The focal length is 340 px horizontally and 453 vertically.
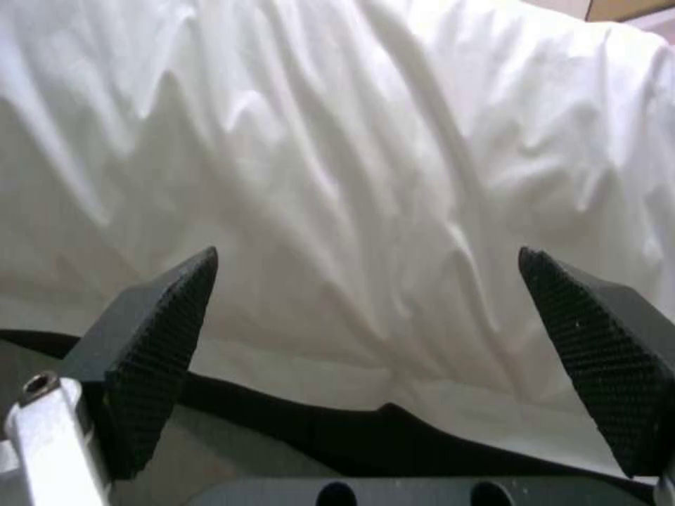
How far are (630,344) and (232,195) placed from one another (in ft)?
0.696

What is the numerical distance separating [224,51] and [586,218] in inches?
9.68

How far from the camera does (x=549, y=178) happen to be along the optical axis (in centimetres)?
21.5

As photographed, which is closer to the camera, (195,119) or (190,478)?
(195,119)

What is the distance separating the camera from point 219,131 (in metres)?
0.225

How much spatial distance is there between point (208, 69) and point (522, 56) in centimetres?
20.5

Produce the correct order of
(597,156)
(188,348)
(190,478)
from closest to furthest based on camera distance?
1. (188,348)
2. (597,156)
3. (190,478)

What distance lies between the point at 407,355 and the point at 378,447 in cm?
11.7

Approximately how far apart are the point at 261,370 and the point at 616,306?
0.820 ft

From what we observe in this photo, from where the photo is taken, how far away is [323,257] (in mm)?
233

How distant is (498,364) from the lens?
0.809 ft

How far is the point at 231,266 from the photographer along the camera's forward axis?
0.812ft

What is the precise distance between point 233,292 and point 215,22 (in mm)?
140

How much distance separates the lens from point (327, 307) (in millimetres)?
243

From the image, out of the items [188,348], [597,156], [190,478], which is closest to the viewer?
[188,348]

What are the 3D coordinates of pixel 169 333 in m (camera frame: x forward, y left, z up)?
(0.092, 0.045, -0.016)

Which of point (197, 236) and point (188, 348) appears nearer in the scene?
point (188, 348)

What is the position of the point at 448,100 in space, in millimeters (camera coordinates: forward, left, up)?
(221, -70, 74)

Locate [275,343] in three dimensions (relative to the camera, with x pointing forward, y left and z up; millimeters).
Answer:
(269, 50, -52)

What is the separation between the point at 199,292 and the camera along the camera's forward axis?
0.108m

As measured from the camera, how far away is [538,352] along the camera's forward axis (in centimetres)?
23.8

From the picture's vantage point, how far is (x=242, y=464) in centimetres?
37.1

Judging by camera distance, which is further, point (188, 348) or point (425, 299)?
point (425, 299)
